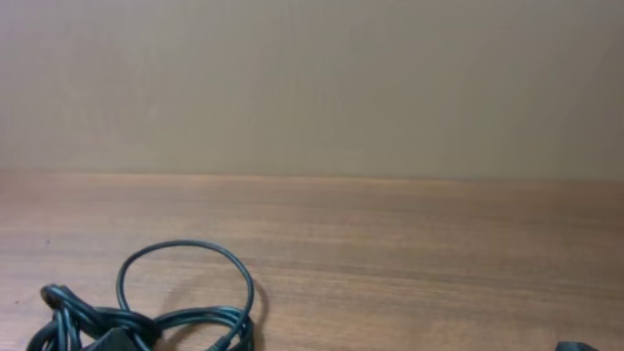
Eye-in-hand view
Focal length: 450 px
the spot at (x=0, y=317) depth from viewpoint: 43 cm
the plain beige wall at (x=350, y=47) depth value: 58 cm
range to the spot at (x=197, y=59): 65 cm
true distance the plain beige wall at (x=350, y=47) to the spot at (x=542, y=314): 39 cm
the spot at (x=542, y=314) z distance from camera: 35 cm
